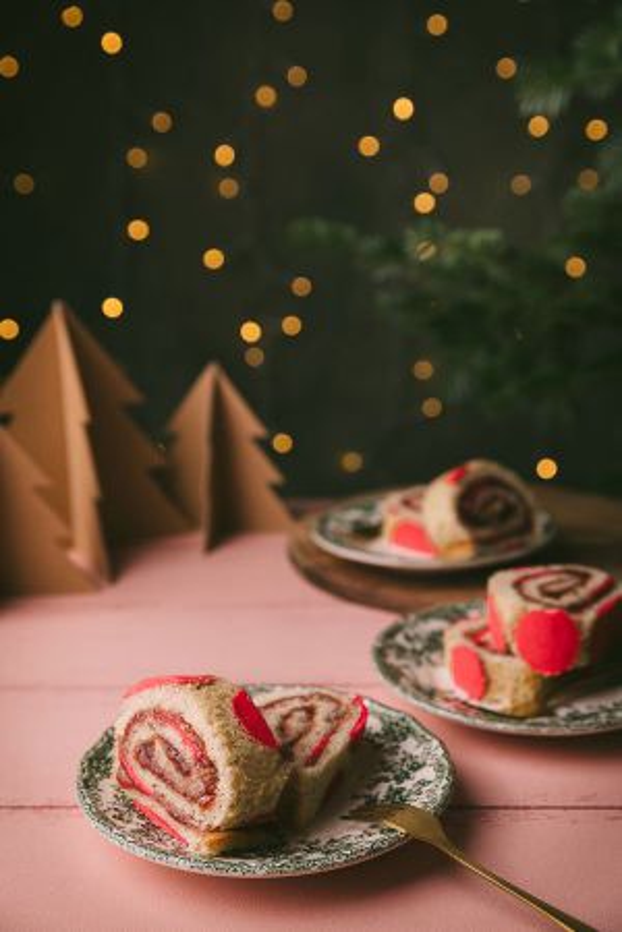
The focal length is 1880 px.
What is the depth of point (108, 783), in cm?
89.0
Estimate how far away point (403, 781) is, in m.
0.896
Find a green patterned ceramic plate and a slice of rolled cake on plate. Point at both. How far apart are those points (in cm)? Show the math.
Green patterned ceramic plate: at (326, 839), depth ~ 85.0 cm
Slice of rolled cake on plate: at (200, 761), depth ~ 84.6 cm
Gap in the image plane ~ 6.8 cm
Depth gap = 85.0 - 84.6 = 0.4 cm
Total distance = sqrt(gap in the image plane**2 + depth gap**2) = sqrt(6.8**2 + 0.4**2) = 6.8 cm
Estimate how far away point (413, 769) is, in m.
0.906
